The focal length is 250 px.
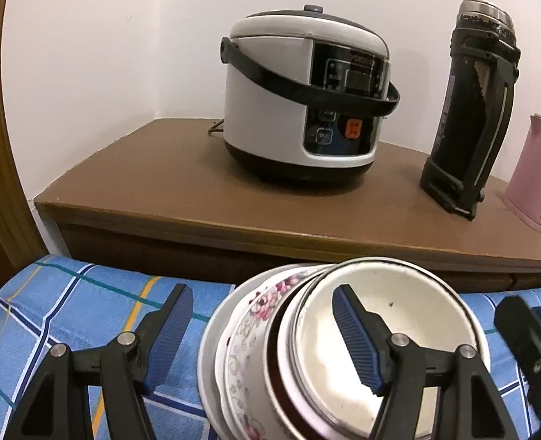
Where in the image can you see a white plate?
(209, 371)

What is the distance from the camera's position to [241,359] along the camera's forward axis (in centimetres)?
13.9

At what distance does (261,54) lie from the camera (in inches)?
8.16

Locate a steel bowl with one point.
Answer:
(311, 350)

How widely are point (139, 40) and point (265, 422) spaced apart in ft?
2.00

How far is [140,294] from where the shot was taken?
19.6 centimetres

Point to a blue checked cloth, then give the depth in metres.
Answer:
(74, 309), 0.165 metres

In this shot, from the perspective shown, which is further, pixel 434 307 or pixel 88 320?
pixel 88 320

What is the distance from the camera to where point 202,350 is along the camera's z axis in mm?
159

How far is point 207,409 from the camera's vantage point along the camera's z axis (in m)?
0.12

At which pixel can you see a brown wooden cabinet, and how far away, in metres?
(177, 186), 0.274 metres

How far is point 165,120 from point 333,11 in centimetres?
46.4

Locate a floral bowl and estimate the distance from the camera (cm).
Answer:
(255, 334), 15.8 cm

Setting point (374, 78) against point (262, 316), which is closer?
point (262, 316)

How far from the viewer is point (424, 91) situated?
47.2cm

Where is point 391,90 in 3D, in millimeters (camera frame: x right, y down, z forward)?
(158, -167, 268)

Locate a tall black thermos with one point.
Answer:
[471, 112]

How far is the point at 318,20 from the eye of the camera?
0.588 feet

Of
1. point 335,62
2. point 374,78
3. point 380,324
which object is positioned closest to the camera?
point 380,324

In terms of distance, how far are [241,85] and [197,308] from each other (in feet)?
0.73

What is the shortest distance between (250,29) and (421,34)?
18.98 inches

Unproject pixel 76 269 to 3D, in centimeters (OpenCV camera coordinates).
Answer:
(-20.1, 5.1, 20.2)

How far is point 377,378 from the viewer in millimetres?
62
